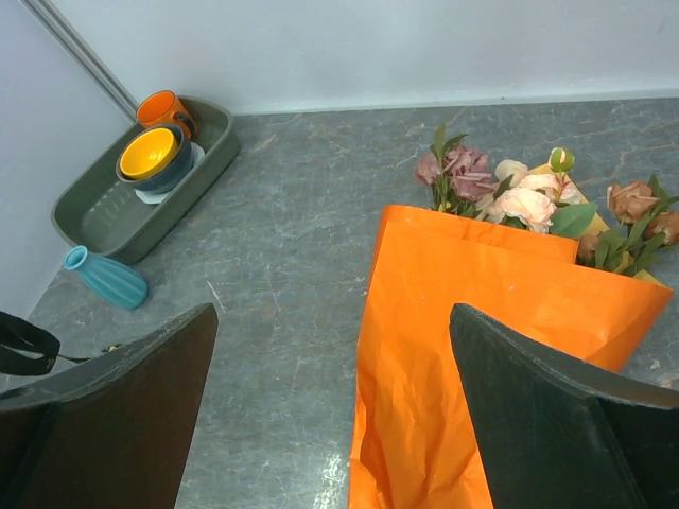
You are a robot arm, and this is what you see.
Distance from the fingertips to the orange paper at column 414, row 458: 25.1 centimetres.
Depth-wise, along the approach, the rust rose at column 630, row 202 lies in front of the fingers by 23.9 centimetres.
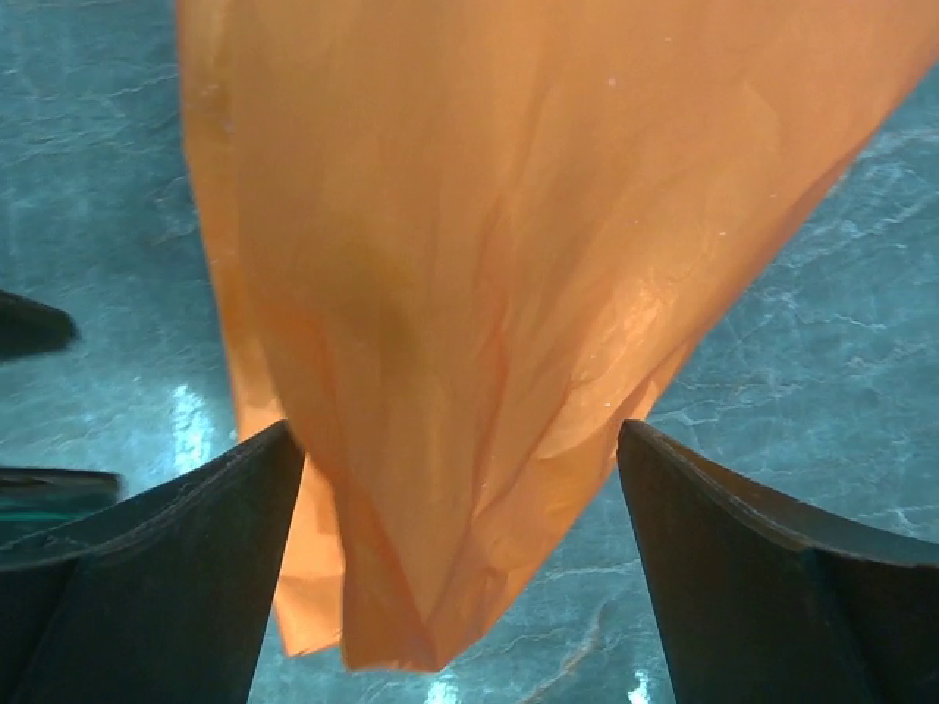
Distance from the fingertips to the orange paper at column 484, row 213: 13.2 centimetres.
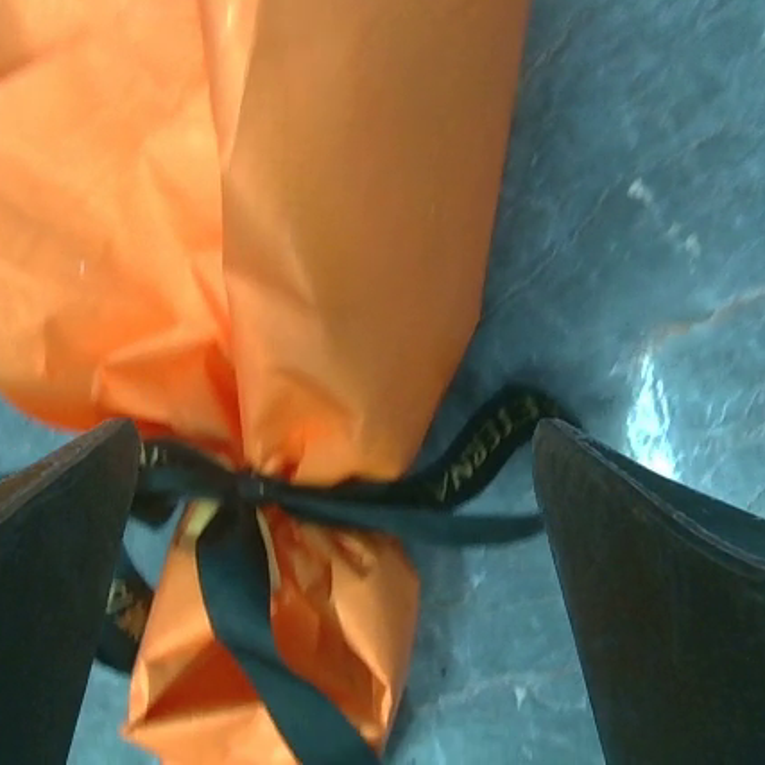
Distance from the fingertips to the orange paper at column 176, row 174: 11.8 centimetres.
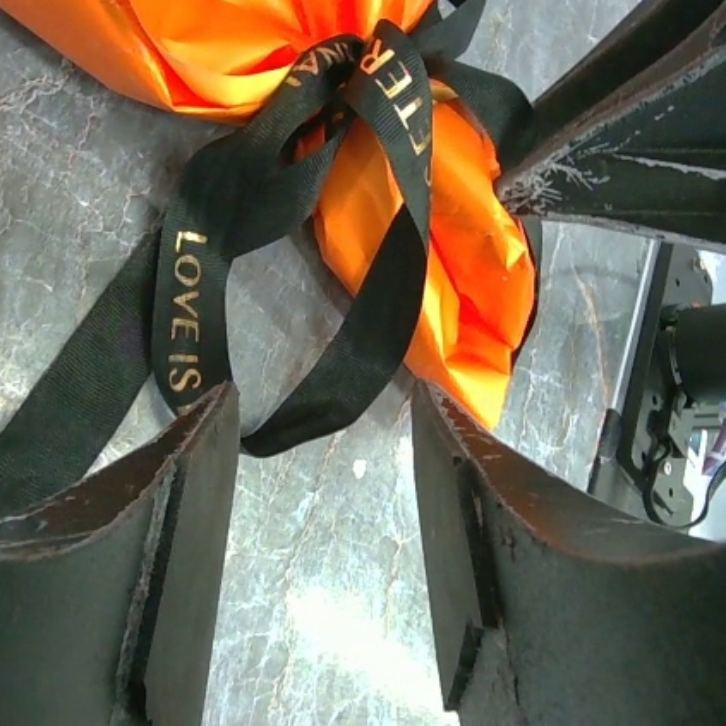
Distance from the fingertips to the black ribbon: 8.1 centimetres.
